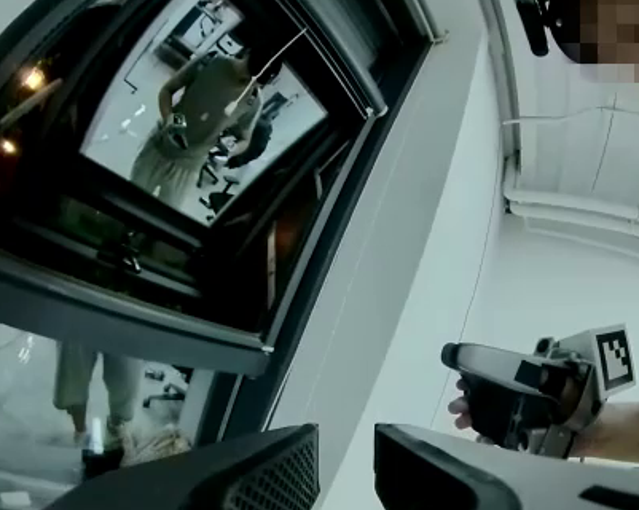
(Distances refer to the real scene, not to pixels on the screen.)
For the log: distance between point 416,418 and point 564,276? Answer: 171 cm
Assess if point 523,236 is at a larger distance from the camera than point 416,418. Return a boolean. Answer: true
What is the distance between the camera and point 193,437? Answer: 65 cm
